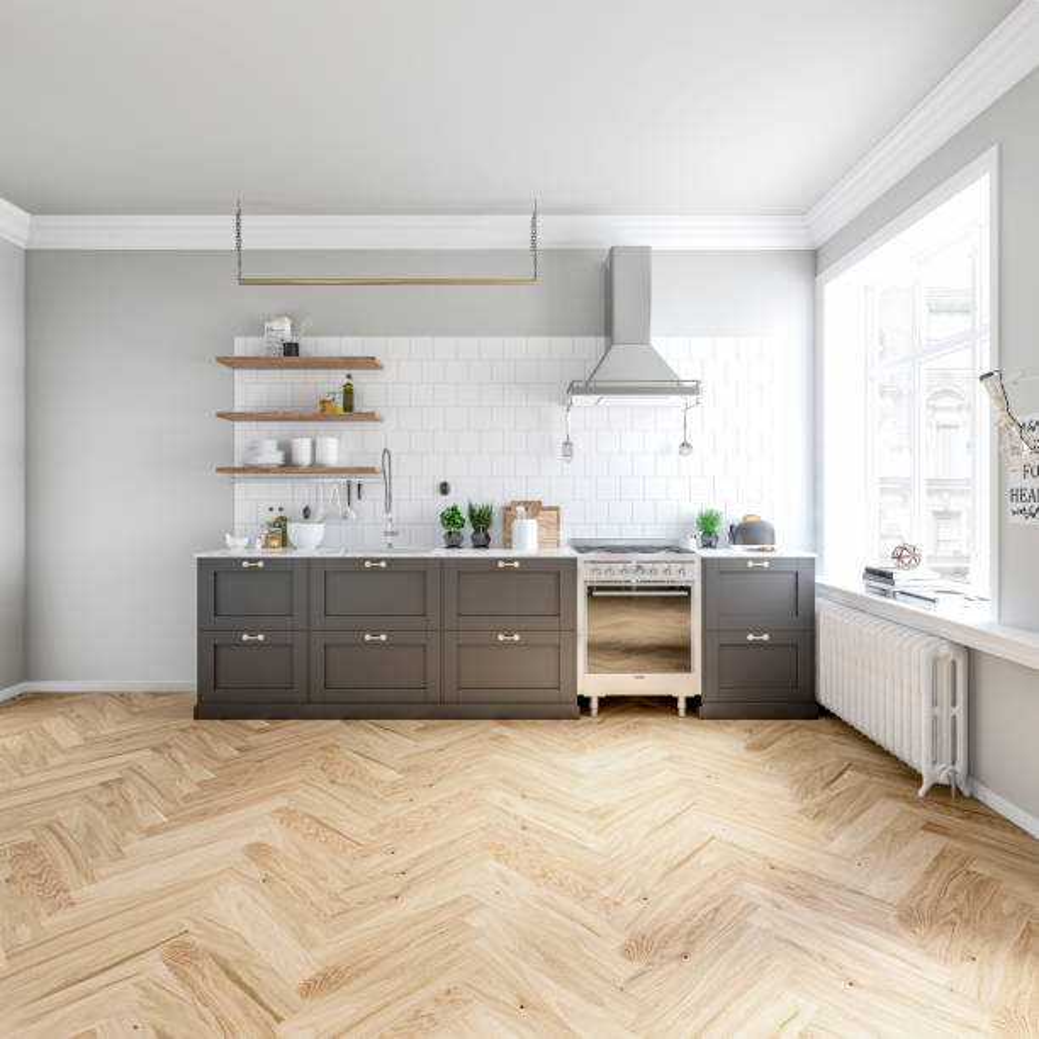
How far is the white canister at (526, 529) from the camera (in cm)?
420.3
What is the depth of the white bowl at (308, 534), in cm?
419.9
